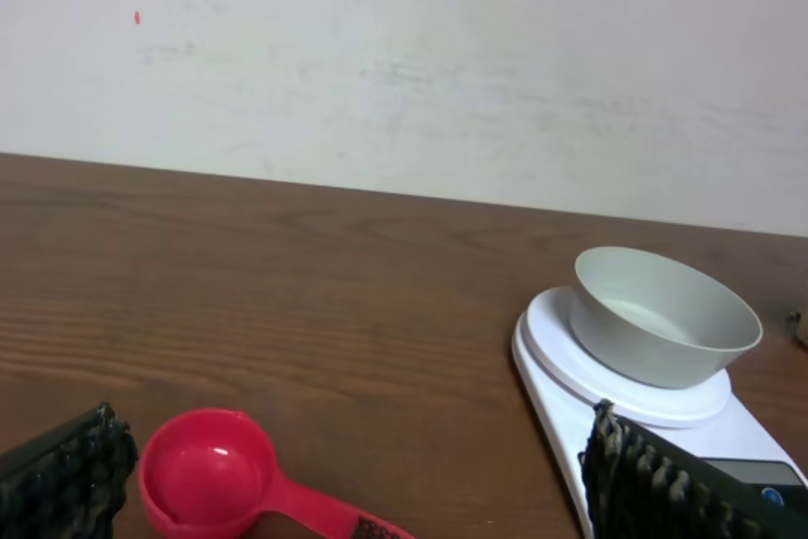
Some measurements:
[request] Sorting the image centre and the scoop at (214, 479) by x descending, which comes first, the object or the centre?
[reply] the centre
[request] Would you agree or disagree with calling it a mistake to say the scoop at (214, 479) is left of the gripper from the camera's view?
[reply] disagree
